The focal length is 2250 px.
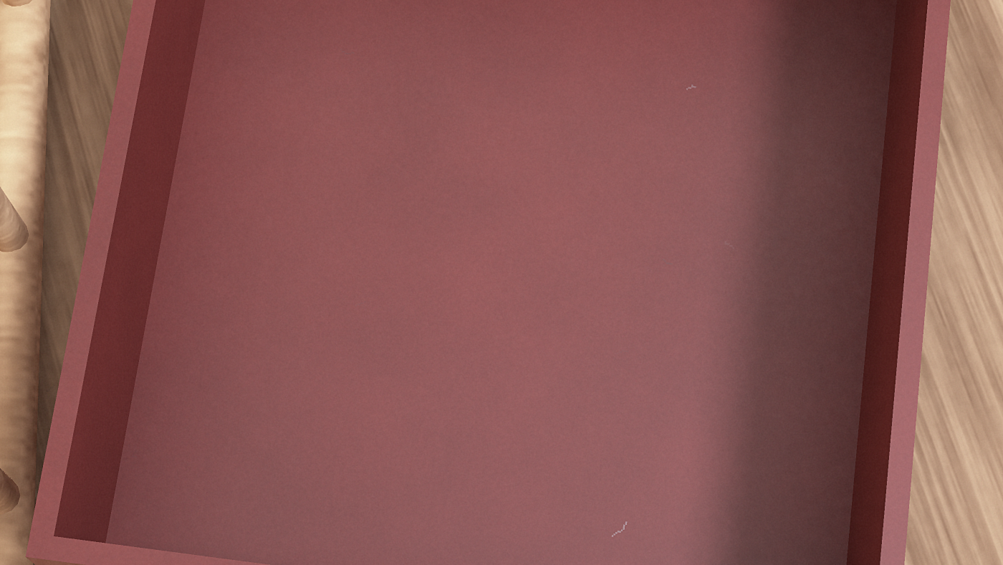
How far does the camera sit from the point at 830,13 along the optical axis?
44.9 centimetres

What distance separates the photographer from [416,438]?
0.425m

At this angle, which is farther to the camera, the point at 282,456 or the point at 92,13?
the point at 92,13

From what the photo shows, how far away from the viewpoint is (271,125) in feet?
1.452

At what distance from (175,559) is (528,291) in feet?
0.309

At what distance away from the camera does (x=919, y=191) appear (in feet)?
1.287

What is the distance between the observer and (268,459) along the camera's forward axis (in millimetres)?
423

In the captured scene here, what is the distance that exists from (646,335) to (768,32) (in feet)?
0.221

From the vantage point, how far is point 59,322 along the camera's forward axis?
434 mm

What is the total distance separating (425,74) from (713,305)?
0.241ft

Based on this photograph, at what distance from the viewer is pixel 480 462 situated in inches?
16.66

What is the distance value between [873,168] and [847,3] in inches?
1.39

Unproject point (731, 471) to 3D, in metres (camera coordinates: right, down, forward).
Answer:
(0.043, 0.035, 0.423)

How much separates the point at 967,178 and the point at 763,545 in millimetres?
85

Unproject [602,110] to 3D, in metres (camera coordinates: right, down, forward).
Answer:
(0.020, -0.034, 0.443)

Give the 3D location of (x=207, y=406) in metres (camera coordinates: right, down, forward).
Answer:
(-0.056, 0.024, 0.426)

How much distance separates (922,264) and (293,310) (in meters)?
0.121

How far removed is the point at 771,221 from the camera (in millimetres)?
437

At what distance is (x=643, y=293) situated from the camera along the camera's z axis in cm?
43.2
